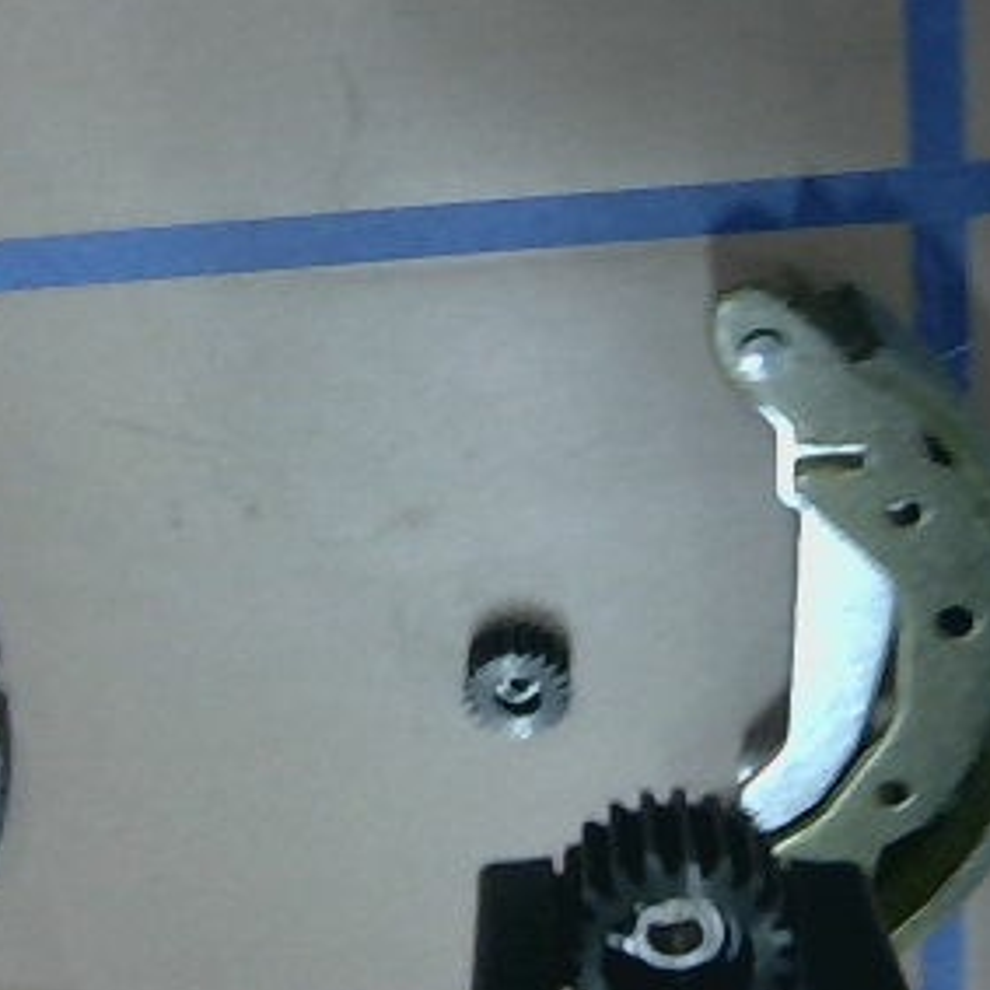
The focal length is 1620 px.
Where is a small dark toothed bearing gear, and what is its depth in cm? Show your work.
Position in the image: (680, 883)
Endpoints: (577, 927), (783, 913)
Size in the image = sqrt((783 - 577)^2 + (927 - 913)^2) = 206 px
Physical size: about 1.9 cm
Distance from the camera = focal length * physical size / size in the image = 1620 * 1.9 / 206 = 14.9 cm
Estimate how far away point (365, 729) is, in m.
0.335
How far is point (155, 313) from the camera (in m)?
0.295
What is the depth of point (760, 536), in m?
0.315
